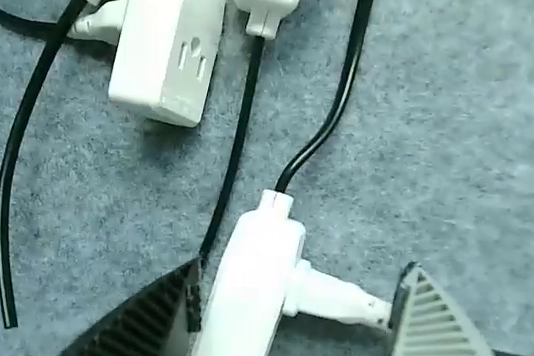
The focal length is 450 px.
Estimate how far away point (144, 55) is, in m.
0.133
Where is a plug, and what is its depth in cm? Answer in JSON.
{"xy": [336, 300], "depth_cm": 12.9}
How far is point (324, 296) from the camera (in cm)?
12.8
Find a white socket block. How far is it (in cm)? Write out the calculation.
Pixel: (246, 300)
Edges: (217, 274), (284, 297)
Span in pixels = √((284 - 217)² + (297 - 274)²) = 71 px
True span ≈ 2.1 cm
Distance = focal length × true span / span in pixels = 450 × 2.1 / 71 = 13.3 cm
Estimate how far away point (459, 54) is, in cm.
13.5
